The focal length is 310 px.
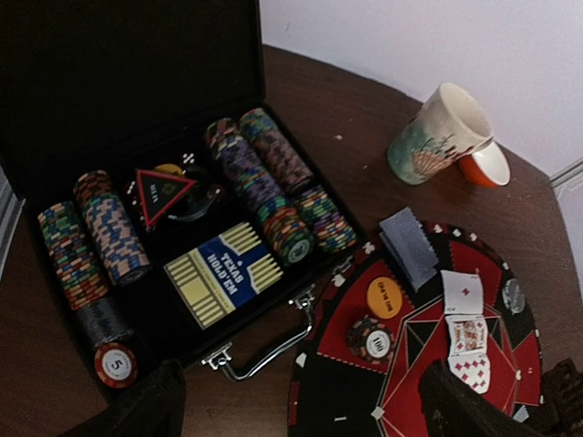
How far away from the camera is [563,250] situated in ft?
1.89

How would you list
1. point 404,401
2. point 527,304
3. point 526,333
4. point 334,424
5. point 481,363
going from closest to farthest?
point 334,424 < point 404,401 < point 481,363 < point 526,333 < point 527,304

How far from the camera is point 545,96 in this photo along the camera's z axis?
48.2 centimetres

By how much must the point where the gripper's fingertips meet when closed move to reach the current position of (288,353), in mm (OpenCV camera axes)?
(-13, 70, 185)

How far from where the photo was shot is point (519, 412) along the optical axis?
0.34m

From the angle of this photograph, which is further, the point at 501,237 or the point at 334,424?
the point at 501,237

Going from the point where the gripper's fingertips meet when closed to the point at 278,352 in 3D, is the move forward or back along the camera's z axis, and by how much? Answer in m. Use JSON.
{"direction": "forward", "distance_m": 0.174}

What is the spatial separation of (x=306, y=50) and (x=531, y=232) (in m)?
0.58

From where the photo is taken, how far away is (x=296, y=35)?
44.5 cm

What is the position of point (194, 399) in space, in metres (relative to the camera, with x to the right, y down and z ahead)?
(-0.094, 0.152, 0.232)

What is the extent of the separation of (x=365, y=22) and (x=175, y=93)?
13.22 inches

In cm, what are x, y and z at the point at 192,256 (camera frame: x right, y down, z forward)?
(-9.5, 2.6, 25.9)

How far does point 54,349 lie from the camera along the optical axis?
200mm

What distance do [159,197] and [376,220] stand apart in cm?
25.5

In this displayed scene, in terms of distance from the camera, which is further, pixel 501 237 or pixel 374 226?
pixel 501 237

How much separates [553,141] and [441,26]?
481 mm

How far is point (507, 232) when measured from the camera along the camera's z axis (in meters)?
0.49

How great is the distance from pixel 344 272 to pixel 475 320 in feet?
0.71

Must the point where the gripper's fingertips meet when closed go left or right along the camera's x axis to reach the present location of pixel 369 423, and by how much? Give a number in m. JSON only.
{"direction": "right", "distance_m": 0.072}

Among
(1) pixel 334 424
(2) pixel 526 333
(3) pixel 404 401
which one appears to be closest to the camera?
(1) pixel 334 424

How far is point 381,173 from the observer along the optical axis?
41.6 cm

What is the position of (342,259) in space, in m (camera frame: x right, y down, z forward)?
(0.041, 0.031, 0.301)

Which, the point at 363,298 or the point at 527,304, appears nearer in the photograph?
the point at 363,298

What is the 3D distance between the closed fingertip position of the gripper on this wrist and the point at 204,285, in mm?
181

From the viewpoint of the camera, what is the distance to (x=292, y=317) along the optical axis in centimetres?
29.4

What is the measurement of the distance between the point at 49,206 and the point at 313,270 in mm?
259

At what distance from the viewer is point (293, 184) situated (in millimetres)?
307
